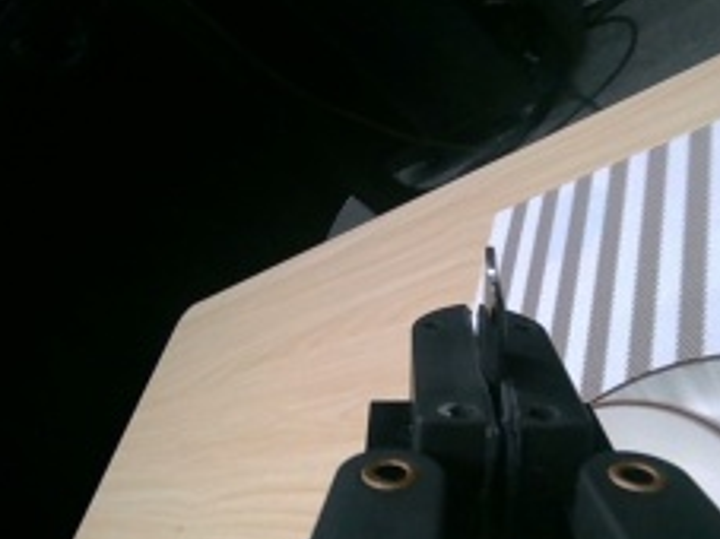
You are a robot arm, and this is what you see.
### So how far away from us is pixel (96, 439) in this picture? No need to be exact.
Pixel (96, 439) sits about 130 centimetres away.

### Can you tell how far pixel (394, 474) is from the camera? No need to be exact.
About 7 centimetres from the camera.

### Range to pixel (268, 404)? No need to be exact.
Its depth is about 53 centimetres.

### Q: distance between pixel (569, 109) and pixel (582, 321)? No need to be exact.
I'd say 148 centimetres.

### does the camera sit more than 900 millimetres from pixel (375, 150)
Yes.

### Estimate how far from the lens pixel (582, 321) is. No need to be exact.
It's 33 centimetres away.

